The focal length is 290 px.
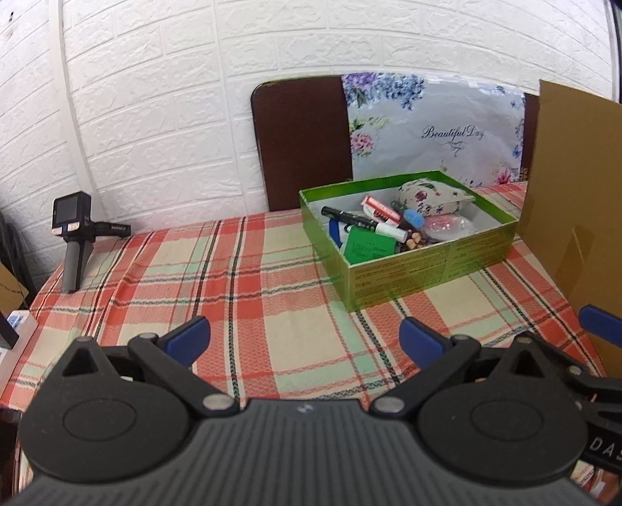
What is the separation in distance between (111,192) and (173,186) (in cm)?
13.8

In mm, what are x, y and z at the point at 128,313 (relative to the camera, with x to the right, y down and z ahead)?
(-228, 80, 326)

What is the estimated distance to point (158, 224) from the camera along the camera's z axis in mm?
530

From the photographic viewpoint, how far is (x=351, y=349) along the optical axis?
0.879ft

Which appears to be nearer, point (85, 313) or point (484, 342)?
point (484, 342)

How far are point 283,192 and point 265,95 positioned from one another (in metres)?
0.178

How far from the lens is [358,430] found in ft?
0.168

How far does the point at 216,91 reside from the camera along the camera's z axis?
41.8 cm

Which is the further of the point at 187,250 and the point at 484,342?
the point at 187,250

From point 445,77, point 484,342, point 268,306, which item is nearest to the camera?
point 484,342

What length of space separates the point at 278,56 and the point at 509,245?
18.08 inches

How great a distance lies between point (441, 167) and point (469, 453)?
0.580 meters

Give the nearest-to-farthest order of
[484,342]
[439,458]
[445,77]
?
1. [439,458]
2. [484,342]
3. [445,77]

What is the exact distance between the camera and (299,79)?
0.417 metres

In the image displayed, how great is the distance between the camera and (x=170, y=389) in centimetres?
6.4

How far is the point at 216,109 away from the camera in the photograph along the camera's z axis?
0.435 meters

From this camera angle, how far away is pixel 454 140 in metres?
0.493

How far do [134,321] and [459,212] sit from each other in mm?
485

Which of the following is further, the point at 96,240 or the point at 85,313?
the point at 96,240

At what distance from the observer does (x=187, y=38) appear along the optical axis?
0.355 meters

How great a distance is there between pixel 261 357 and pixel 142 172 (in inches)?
16.25

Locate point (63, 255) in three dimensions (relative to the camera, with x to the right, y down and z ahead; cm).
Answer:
(-57.7, 0.9, 52.4)

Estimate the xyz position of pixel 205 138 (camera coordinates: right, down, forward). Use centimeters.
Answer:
(-17.1, -19.7, 45.9)
